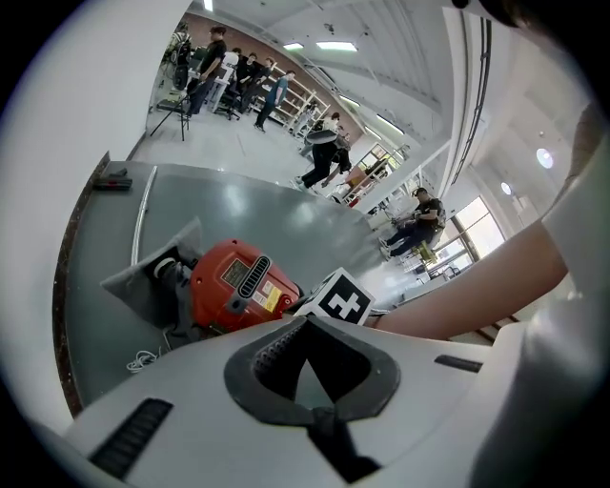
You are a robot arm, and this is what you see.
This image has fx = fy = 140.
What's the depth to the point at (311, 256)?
115 cm

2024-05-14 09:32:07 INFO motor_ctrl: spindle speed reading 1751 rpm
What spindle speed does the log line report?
1751 rpm

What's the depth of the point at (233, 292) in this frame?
26 cm

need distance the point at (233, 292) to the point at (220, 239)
59 cm

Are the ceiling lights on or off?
The ceiling lights are on.

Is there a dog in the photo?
No

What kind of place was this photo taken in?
A large indoor workshop or lab

